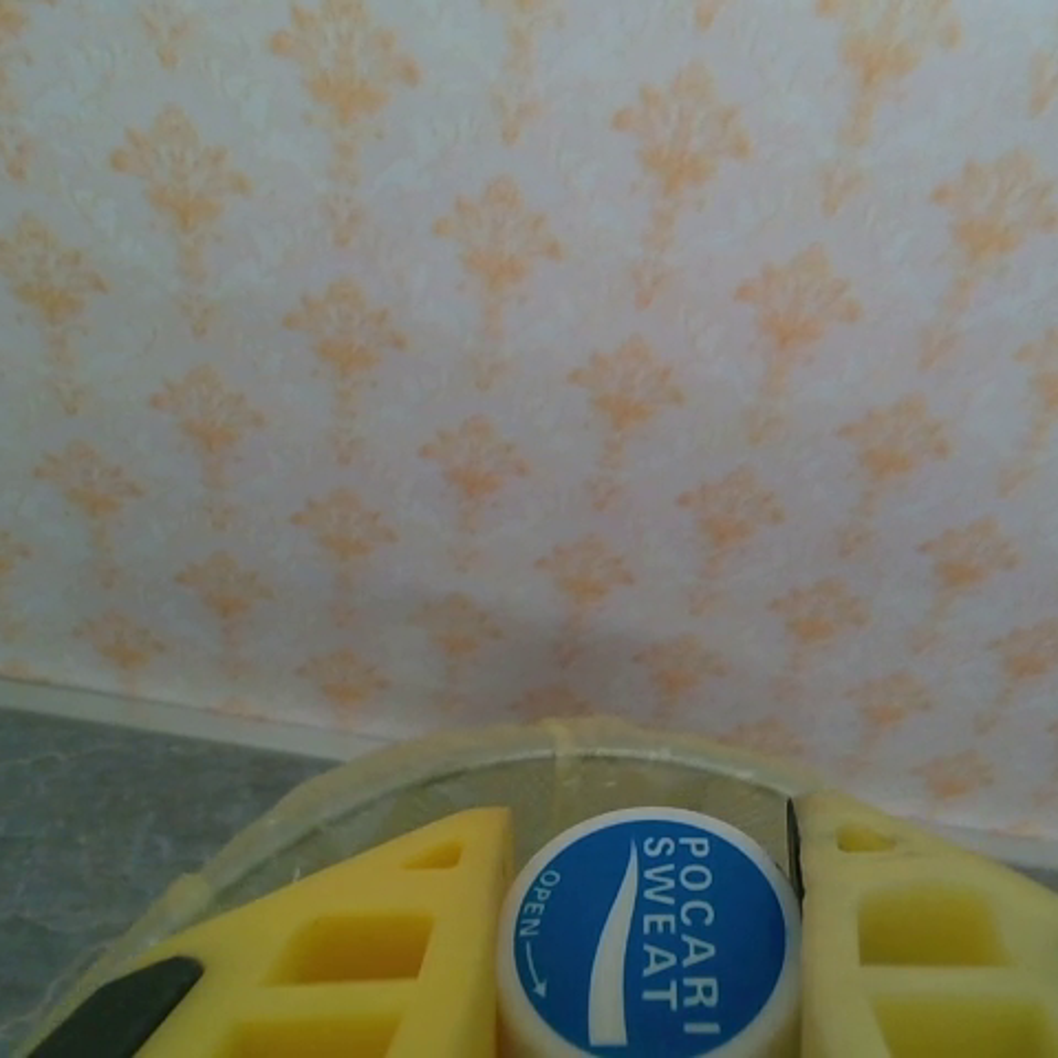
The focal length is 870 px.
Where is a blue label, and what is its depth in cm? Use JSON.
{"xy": [649, 926], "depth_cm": 7.3}
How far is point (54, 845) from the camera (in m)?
0.482
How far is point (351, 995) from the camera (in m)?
0.059
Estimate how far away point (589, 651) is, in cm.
55.1
